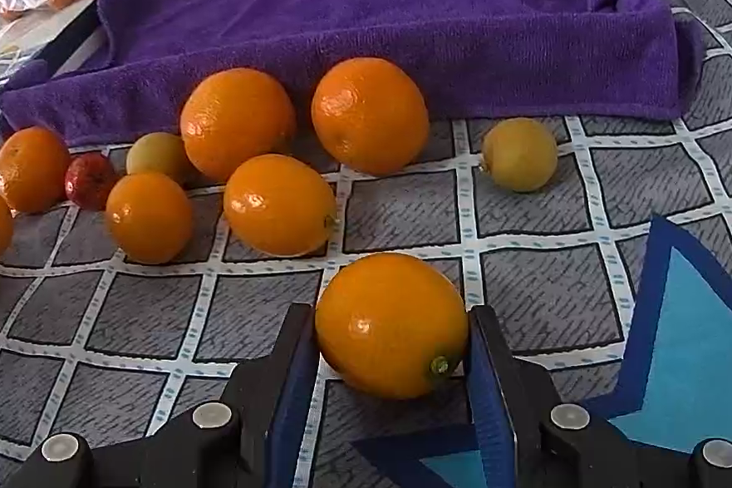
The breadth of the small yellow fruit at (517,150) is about 2.3 cm.
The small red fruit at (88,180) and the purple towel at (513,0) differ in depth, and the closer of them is the small red fruit.
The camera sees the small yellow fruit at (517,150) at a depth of 15.3 cm.
